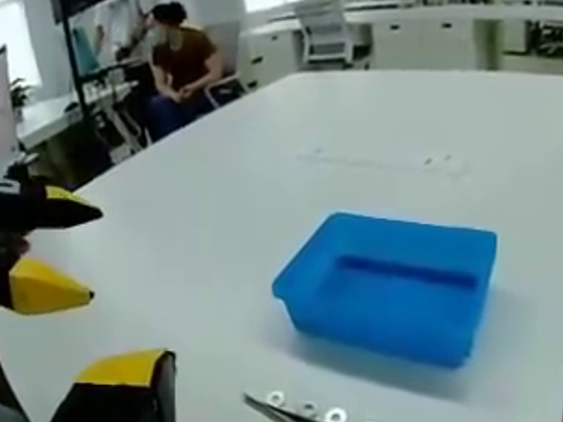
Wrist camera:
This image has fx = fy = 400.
Prompt: Quick sanity check: the spot at pixel (394, 159) more than 1 m out from the camera?
Response: No.

Prompt: Can you see whether the spot at pixel (239, 187) or the spot at pixel (466, 105) is farther from the camera?
Response: The spot at pixel (466, 105).

Prompt: Could you check which is nearer to the camera, the spot at pixel (459, 340) or the spot at pixel (528, 286)?
Response: The spot at pixel (459, 340).

